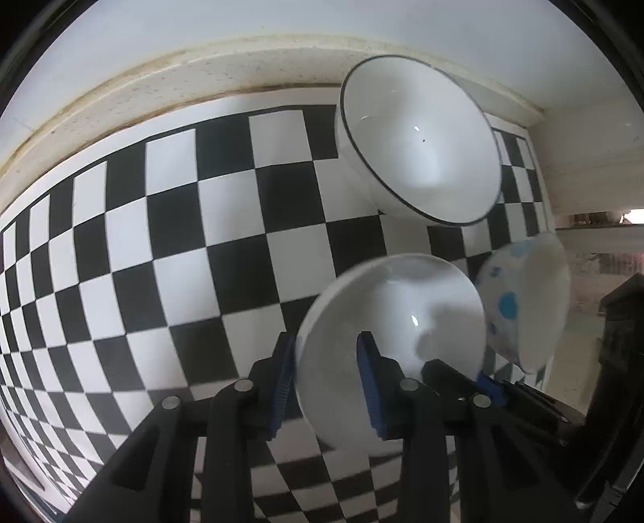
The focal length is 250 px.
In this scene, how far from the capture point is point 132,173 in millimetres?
141

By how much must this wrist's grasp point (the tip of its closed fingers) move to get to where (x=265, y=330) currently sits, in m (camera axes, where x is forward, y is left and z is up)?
(0.042, 0.043, -0.007)

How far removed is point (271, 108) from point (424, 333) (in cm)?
21.5

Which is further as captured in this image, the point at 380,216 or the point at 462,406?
the point at 380,216

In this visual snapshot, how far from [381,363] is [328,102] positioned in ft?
0.677

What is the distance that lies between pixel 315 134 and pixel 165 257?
15.0 cm

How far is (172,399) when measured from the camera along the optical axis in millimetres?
61

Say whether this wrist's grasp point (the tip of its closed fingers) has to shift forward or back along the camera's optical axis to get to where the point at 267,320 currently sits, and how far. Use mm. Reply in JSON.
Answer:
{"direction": "forward", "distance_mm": 42}

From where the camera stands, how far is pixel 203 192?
15.8 cm

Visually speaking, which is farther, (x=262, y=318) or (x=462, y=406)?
(x=262, y=318)

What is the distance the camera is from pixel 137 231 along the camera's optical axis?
0.145 meters

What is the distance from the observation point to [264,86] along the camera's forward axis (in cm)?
16.7

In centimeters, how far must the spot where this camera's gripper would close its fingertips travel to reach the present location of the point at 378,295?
6.0

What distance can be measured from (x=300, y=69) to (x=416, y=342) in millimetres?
246

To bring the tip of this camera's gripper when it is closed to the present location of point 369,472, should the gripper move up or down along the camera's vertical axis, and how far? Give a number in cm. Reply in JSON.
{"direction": "down", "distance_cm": 18.0}

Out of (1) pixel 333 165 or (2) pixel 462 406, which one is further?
(1) pixel 333 165

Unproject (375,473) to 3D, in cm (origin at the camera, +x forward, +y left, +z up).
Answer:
(20.0, -5.6, -22.1)

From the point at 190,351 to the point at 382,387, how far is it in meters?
0.147

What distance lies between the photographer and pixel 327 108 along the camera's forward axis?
0.179 metres

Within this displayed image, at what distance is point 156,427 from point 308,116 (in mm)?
220

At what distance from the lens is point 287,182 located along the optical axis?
17.4cm

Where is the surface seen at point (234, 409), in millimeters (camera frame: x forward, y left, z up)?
(61, 26, -40)

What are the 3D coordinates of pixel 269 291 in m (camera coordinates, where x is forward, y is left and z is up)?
(0.173, 0.040, -0.013)

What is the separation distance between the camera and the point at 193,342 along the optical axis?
0.159 m

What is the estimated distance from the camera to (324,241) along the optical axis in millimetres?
183
